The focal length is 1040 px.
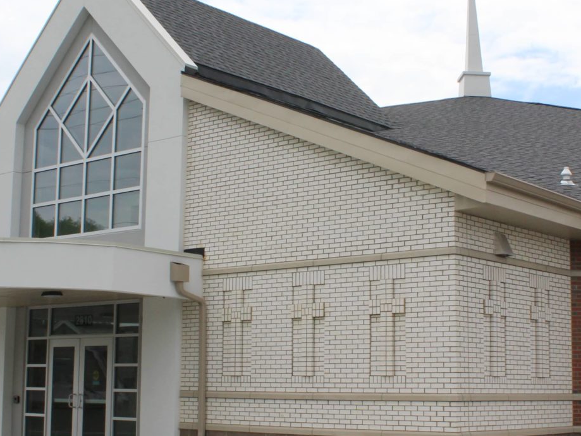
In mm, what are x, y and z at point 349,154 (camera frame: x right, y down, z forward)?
(879, -943, 15352)

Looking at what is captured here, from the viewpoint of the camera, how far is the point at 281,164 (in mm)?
16558

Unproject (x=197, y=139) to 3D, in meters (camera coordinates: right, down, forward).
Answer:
(-1.59, -1.35, 17.98)

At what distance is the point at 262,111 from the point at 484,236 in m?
4.28

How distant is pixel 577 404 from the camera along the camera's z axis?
53.2 feet

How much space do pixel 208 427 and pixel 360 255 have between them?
404cm

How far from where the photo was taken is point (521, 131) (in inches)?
864

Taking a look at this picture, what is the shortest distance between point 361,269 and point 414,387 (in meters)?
1.94

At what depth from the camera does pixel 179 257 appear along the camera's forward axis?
56.3ft

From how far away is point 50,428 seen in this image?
787 inches

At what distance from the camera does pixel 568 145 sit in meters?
20.6

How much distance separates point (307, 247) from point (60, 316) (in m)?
6.50

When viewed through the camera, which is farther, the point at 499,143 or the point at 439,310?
the point at 499,143

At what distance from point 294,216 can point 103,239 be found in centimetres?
480

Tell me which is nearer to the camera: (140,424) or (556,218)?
(556,218)

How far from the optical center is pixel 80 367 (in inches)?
765

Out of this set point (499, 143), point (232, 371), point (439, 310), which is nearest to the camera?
point (439, 310)

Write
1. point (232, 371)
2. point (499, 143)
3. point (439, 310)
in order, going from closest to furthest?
1. point (439, 310)
2. point (232, 371)
3. point (499, 143)

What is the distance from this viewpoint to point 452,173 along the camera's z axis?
1391cm

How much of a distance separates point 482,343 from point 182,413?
18.0 feet

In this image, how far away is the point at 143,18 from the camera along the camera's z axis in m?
19.0

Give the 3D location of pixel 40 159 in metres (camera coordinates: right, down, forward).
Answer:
(-5.05, -1.19, 21.27)
